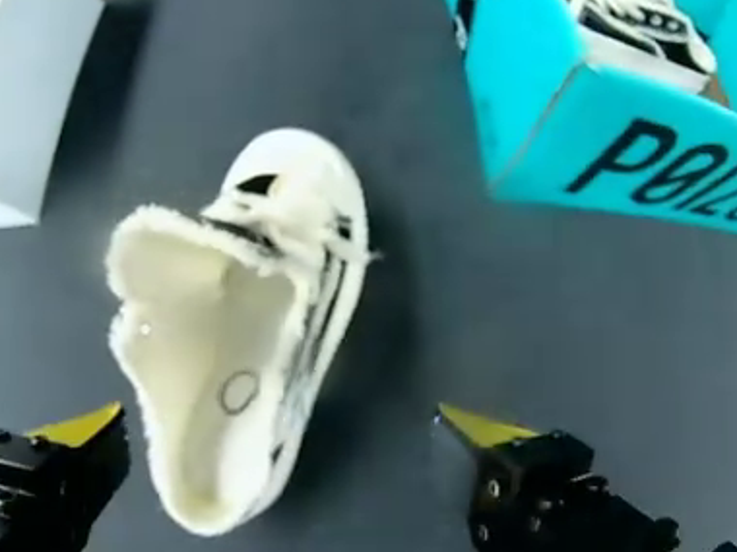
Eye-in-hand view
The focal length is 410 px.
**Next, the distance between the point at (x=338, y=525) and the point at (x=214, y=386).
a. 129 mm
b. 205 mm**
a. 129 mm

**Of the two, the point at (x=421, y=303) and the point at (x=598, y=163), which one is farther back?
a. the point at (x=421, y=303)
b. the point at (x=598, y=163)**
a. the point at (x=421, y=303)

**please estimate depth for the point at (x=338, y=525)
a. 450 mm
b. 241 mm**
b. 241 mm

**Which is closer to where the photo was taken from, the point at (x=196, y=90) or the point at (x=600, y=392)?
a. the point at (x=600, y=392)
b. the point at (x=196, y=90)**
a. the point at (x=600, y=392)

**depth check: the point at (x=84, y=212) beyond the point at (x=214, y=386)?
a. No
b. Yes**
b. Yes

